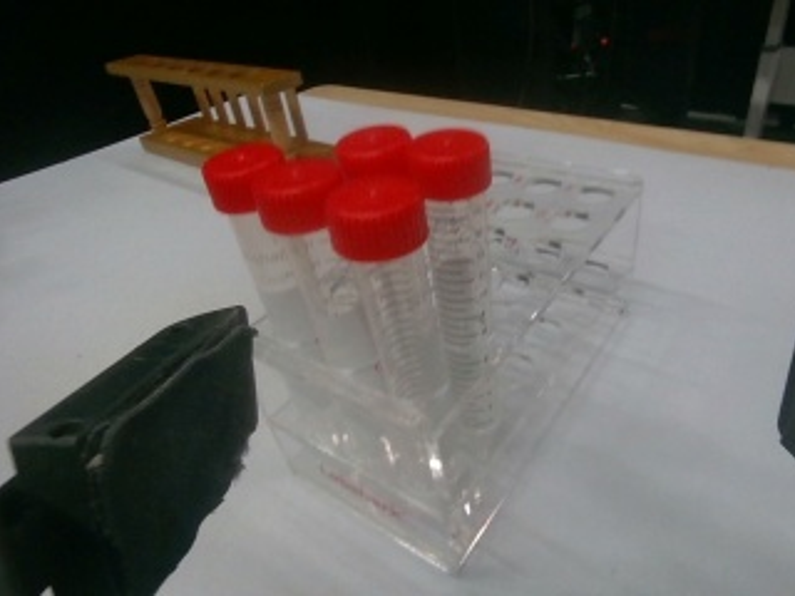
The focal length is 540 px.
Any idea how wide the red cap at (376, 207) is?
2.1 centimeters.
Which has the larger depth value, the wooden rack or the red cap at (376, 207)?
The wooden rack.
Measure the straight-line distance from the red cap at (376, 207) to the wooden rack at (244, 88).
33.4 centimeters.
